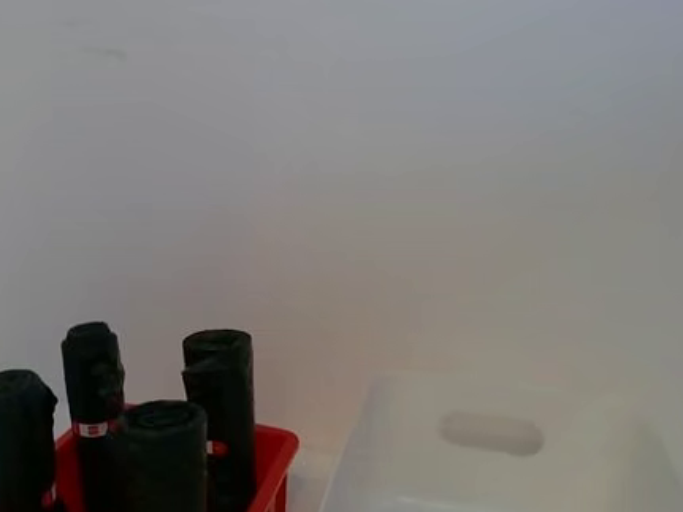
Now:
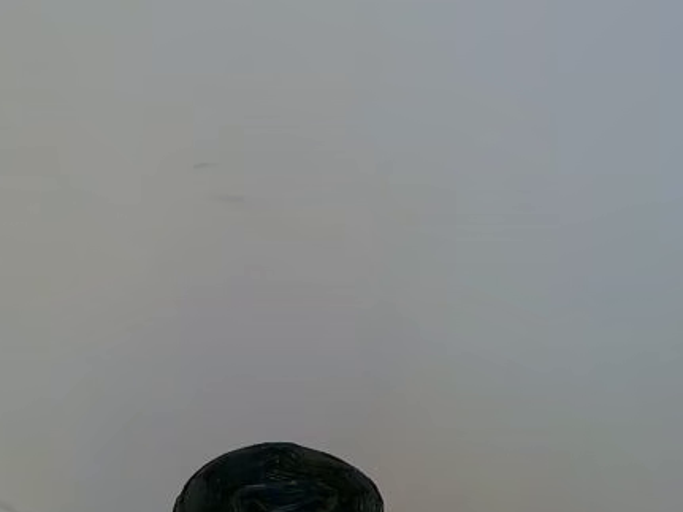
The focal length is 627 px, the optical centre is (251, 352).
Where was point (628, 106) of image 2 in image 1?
out of view
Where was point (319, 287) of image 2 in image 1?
[183, 122]
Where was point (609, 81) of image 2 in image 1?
out of view
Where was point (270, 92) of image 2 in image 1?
out of view
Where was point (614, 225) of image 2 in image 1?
[394, 45]
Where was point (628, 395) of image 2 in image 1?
[415, 176]
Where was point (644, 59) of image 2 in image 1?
out of view
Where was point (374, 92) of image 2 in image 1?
out of view
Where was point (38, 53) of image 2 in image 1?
out of view
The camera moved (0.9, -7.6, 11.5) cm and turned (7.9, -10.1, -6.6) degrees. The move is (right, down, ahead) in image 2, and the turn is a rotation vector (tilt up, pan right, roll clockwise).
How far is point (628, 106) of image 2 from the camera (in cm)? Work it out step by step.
Match in image 1: out of view, so can't triangulate
Depth ≈ 32.5 cm
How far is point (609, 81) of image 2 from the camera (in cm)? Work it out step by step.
Match in image 1: out of view, so can't triangulate
Depth ≈ 32.7 cm
